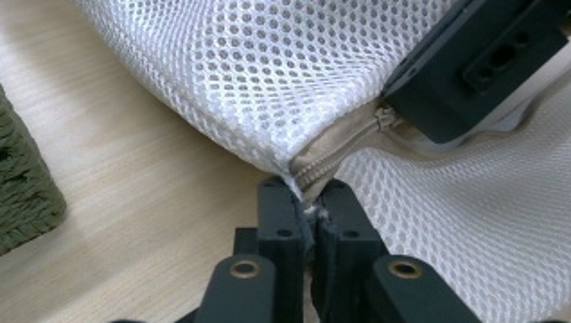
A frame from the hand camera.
Distance of point (x=316, y=13) from the lens, in centimeters?
=> roughly 12.6 centimetres
How far is the beige zipper near (x=333, y=155) from me, looking through this camera, in centimeters?
=> roughly 10.5 centimetres
Nearer to camera: point (x=58, y=8), or point (x=266, y=69)?
=> point (x=266, y=69)
How far away does point (x=128, y=187) sit from the point where this was shot, in centimeters?
=> roughly 17.5 centimetres
I want to know how far point (x=399, y=264) is from the camera. Answer in centimeters.
=> roughly 7.1 centimetres
Point (x=553, y=72): less than 40 centimetres from camera? Write 1 for yes and 0 for no.
=> 1
How far away from the viewer does point (x=448, y=2) sit, in centimeters?
=> roughly 13.4 centimetres
